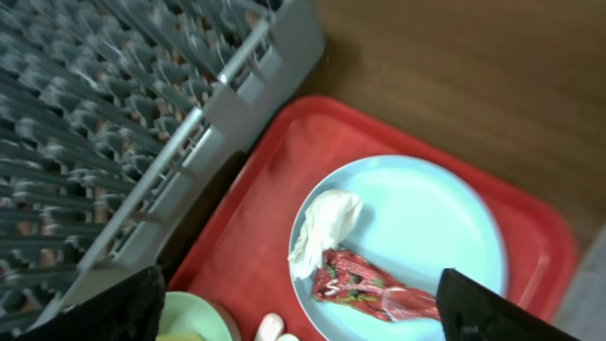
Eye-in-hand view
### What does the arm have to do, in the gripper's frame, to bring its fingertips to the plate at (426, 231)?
Right: 0.116m, down: 0.099m, forward: 0.163m

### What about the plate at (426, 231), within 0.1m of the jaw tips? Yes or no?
No

